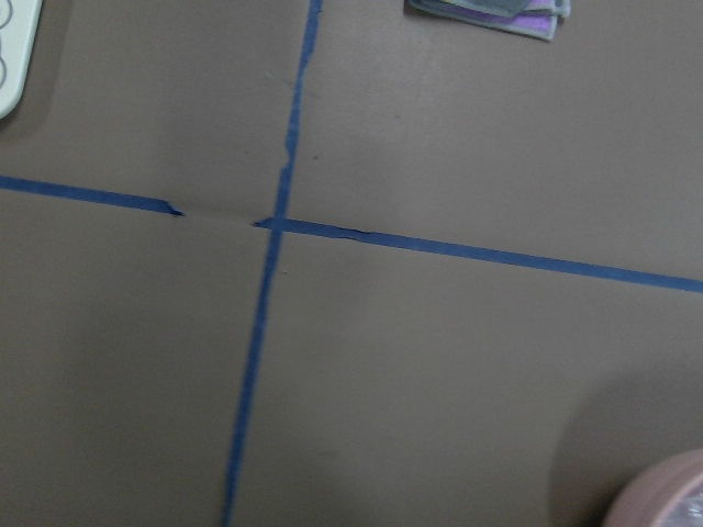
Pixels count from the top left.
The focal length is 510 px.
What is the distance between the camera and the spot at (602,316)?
about 0.42m
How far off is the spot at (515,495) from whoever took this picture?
about 0.40m
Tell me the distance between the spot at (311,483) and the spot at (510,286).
about 0.22m
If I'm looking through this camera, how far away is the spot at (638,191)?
about 0.43m
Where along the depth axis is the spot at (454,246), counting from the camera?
about 0.41m
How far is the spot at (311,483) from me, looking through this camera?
about 0.39m
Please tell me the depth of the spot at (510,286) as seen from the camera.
about 0.42m
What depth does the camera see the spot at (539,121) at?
about 0.43m
